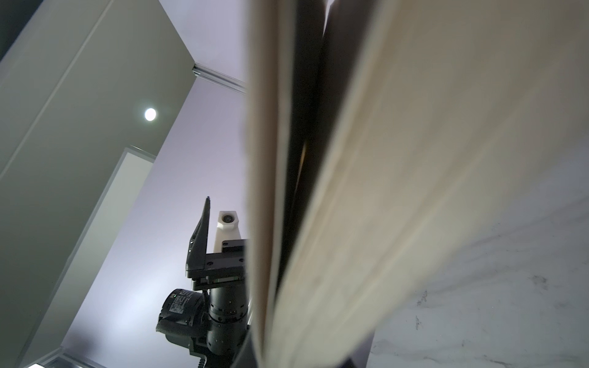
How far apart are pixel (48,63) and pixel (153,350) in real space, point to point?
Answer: 1602 millimetres.
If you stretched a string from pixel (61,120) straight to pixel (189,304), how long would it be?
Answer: 1770 millimetres.
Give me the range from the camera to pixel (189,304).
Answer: 299 millimetres.
